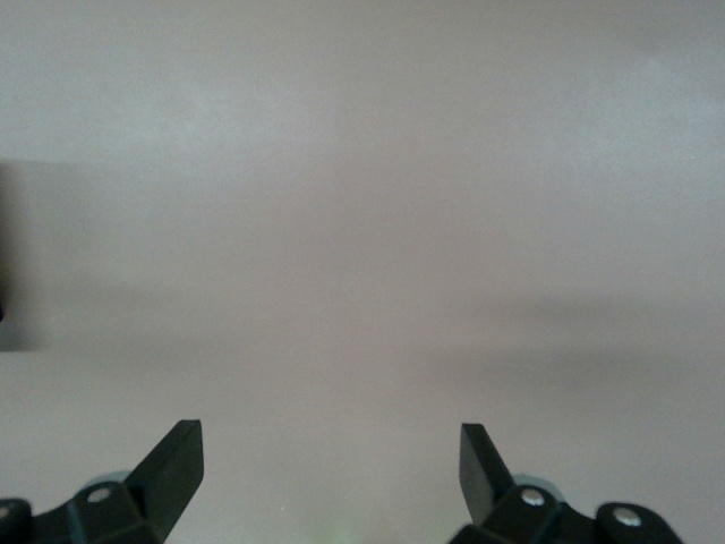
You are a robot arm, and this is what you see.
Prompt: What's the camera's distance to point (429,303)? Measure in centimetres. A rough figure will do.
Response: ~57 centimetres

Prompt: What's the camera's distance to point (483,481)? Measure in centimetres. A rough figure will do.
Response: ~12 centimetres

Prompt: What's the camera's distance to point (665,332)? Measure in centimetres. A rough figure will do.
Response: ~56 centimetres

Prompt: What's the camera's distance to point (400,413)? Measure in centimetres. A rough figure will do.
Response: ~60 centimetres

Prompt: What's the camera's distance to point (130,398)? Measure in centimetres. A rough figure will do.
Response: ~61 centimetres

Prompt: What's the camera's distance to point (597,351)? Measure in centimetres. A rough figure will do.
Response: ~57 centimetres

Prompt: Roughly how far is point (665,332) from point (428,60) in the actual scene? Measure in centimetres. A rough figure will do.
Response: ~46 centimetres

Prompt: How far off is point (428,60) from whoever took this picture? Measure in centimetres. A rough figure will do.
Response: ~51 centimetres

